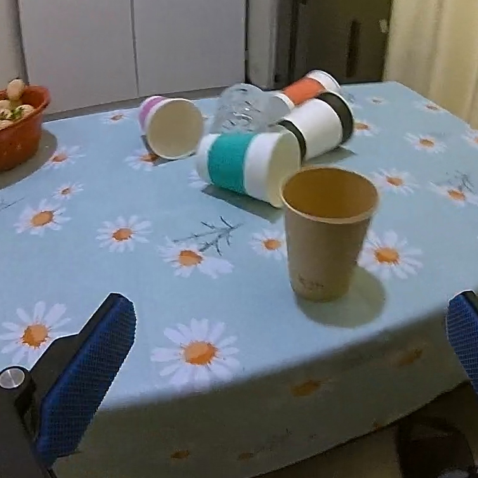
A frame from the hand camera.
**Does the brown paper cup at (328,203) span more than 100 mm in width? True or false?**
false

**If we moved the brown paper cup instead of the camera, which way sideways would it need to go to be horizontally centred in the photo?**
left

